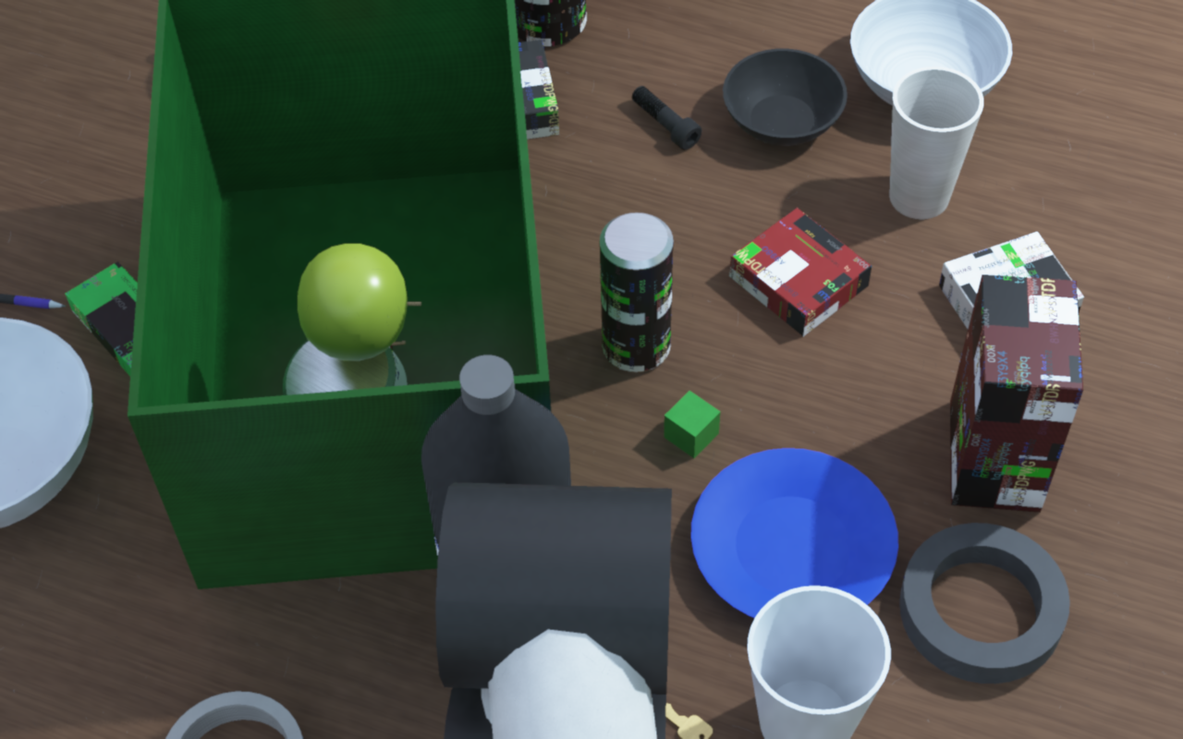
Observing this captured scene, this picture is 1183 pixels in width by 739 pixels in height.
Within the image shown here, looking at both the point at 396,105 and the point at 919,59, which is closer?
the point at 396,105

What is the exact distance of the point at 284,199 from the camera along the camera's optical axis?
1.495 meters

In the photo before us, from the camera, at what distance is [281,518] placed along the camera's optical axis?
1.218 m

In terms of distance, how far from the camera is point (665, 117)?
59.81 inches

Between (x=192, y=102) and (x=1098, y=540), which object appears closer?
(x=1098, y=540)

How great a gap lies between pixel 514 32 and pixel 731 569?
0.414 m

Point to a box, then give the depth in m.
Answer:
(799,271), 1.409 m

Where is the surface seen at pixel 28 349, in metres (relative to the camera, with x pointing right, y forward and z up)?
(-0.424, 1.354, 0.015)

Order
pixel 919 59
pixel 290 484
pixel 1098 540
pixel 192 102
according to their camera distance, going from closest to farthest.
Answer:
pixel 290 484
pixel 1098 540
pixel 192 102
pixel 919 59

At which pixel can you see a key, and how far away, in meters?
(689, 725), 1.213 meters

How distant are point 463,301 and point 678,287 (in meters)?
0.172

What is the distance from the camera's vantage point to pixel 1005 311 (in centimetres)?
122.0

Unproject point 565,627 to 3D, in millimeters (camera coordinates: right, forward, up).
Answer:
(-13, 900, -129)

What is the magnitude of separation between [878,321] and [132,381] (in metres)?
0.590

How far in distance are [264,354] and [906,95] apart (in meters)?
0.543

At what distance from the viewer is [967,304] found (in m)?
1.391

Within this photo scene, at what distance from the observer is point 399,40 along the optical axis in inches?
54.32

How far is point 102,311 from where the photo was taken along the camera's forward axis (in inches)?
55.24

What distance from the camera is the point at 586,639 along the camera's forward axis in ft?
2.949
